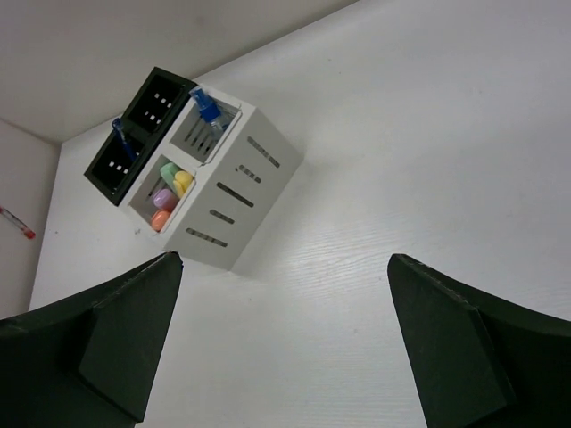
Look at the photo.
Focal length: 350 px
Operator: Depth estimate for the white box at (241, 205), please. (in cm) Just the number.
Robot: 43.8
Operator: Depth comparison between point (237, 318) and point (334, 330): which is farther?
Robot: point (237, 318)
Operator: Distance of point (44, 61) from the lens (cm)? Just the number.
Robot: 60.7
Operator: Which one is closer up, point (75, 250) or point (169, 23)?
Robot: point (169, 23)
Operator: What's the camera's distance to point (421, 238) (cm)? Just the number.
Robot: 38.0
